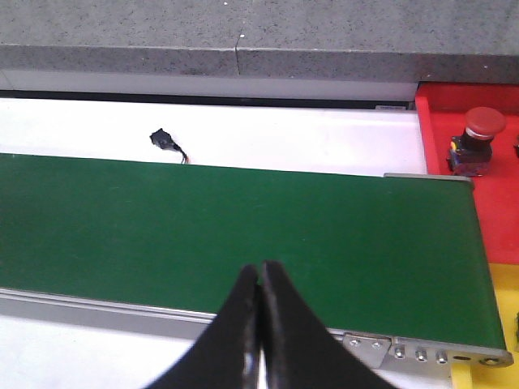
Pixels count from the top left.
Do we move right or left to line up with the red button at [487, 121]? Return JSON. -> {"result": "right"}
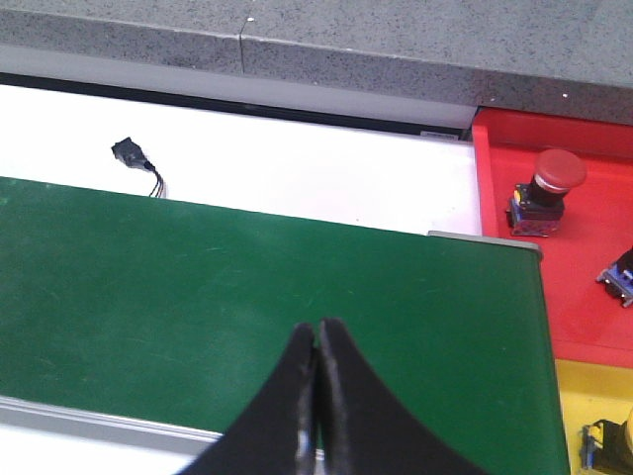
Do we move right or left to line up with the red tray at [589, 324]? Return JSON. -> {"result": "right"}
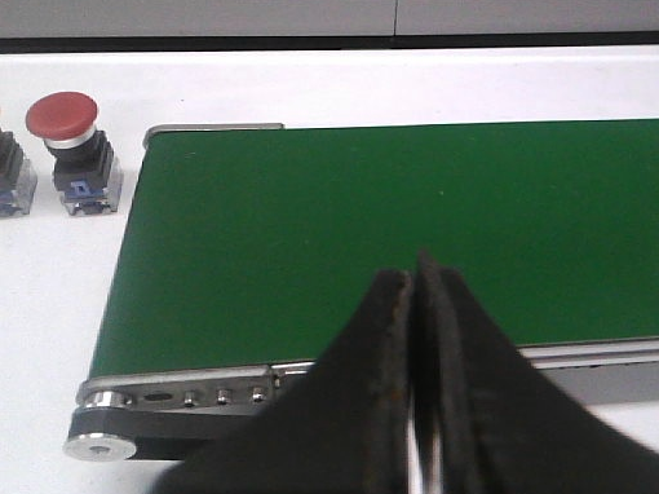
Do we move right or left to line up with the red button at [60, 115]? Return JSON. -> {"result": "left"}
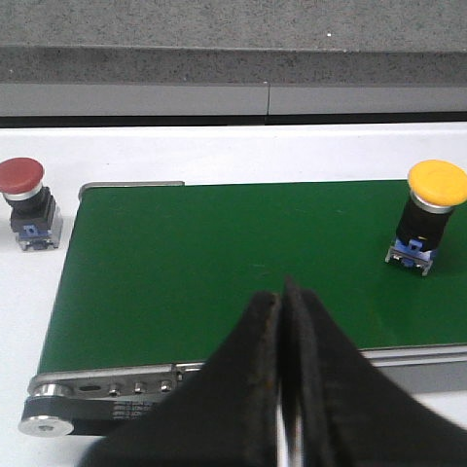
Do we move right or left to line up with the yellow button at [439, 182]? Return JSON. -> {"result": "right"}
